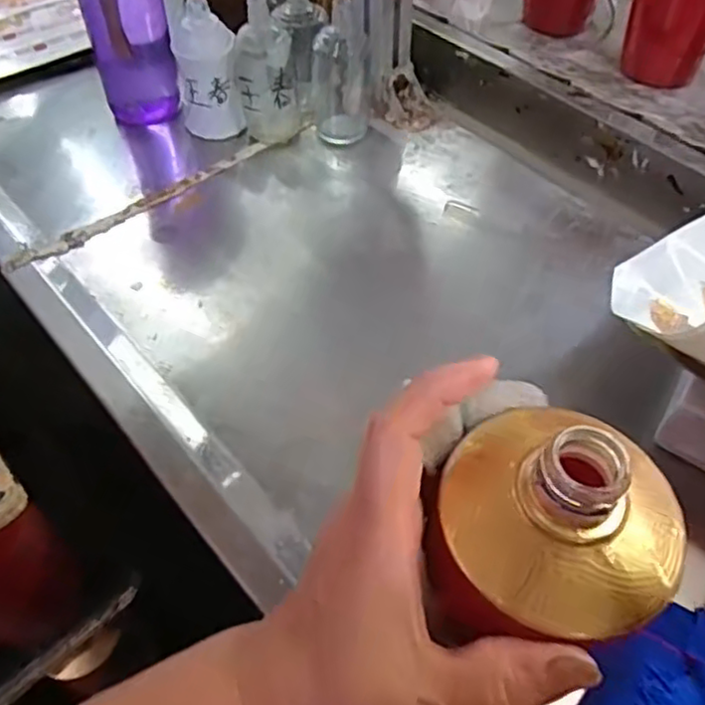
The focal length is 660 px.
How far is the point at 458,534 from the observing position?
220mm

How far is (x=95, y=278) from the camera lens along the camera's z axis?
510 mm

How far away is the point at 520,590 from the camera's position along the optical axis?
207mm

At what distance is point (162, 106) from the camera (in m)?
0.623

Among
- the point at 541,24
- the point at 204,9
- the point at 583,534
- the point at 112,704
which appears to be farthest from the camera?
the point at 541,24

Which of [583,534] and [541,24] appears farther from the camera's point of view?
[541,24]

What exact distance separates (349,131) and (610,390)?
0.333 meters

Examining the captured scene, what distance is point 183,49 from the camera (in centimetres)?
56.0

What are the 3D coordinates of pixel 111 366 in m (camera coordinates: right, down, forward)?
(-0.165, 0.009, 0.452)

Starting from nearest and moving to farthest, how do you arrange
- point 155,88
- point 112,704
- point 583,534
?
point 583,534, point 112,704, point 155,88

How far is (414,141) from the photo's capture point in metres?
0.625

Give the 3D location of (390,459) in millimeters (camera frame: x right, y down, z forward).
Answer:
(12, 35, 222)

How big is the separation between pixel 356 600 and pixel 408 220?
0.437 meters

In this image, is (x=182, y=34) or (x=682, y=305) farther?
(x=182, y=34)

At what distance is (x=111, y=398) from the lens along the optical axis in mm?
436

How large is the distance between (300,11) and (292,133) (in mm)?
105

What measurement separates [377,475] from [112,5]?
1.570ft

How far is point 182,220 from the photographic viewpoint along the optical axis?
61.0 centimetres

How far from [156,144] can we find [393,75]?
0.239 meters

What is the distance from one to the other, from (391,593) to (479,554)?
0.031m

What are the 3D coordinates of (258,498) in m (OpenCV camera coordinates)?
(-0.057, 0.088, 0.402)

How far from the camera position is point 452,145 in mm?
619

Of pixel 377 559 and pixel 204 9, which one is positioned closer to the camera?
pixel 377 559
